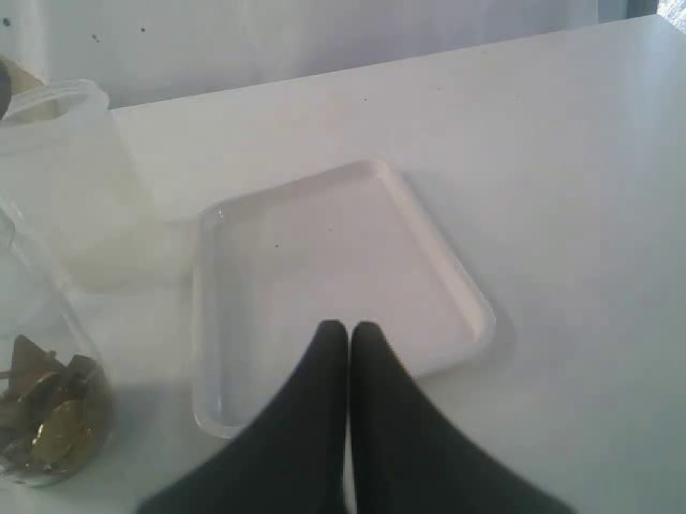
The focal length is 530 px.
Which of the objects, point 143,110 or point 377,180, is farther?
point 143,110

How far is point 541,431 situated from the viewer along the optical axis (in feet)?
0.930

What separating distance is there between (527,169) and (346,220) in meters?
0.164

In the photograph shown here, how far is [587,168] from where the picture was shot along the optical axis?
449 millimetres

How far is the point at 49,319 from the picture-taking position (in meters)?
0.331

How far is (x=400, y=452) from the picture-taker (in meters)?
0.069

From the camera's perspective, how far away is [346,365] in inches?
3.84

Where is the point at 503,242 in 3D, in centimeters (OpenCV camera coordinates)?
(12.1, 0.6, 39.7)

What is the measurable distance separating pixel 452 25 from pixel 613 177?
33.0 cm

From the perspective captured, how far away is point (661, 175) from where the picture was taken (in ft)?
1.407

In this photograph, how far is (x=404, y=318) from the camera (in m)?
0.355

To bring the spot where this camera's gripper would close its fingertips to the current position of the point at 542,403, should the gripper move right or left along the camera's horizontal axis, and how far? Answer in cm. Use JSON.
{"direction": "right", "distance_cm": 11.0}

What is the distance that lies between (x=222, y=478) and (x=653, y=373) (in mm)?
307

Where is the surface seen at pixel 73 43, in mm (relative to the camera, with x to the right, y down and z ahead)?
(-319, -227, 635)

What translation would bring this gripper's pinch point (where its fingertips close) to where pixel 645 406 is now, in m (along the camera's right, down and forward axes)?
(0.161, 0.058, 0.164)

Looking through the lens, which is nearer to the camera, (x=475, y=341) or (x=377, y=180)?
(x=475, y=341)

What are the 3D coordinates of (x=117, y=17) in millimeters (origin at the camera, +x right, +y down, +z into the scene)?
(-262, -253, 623)

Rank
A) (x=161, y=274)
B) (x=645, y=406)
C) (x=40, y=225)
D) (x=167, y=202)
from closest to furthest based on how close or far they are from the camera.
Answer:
(x=645, y=406) → (x=40, y=225) → (x=161, y=274) → (x=167, y=202)

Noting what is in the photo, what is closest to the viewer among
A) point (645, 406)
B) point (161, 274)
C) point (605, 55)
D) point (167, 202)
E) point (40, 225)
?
point (645, 406)

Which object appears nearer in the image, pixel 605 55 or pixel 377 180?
pixel 377 180

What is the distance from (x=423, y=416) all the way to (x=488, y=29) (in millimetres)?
686

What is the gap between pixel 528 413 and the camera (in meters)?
0.292

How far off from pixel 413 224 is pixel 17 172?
0.277m

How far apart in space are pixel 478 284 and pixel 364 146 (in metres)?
0.218

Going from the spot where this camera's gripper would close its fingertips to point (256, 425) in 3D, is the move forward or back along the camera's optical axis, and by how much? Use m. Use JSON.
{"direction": "back", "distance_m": 0.045}

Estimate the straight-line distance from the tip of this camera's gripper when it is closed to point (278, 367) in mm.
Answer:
233

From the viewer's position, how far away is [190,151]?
582 millimetres
